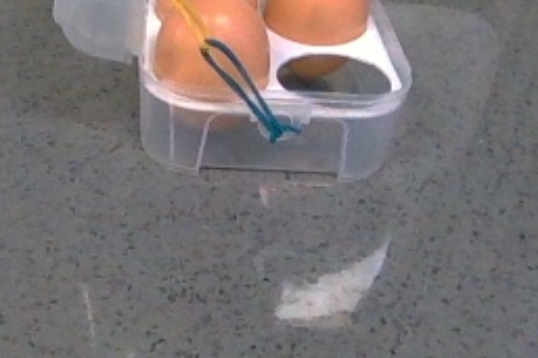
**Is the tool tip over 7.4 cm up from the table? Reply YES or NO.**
YES

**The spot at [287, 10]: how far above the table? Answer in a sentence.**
Its height is 4.3 cm.

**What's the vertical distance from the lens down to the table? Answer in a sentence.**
The camera is at 19.1 cm.

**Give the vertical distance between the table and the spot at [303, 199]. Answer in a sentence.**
Its height is 0.0 cm.

